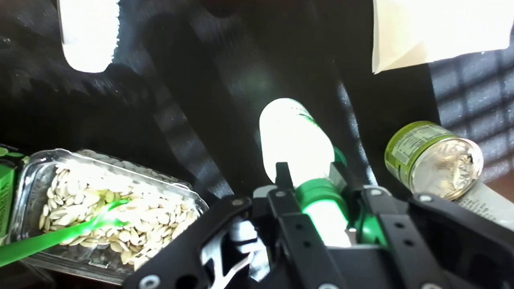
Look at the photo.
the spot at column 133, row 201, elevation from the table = 52 mm
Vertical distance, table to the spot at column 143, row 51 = 0 mm
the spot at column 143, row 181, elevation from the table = 58 mm
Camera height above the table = 339 mm
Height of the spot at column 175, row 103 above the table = 0 mm
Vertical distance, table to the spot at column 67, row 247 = 56 mm
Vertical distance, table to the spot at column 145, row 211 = 54 mm
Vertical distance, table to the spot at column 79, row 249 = 57 mm
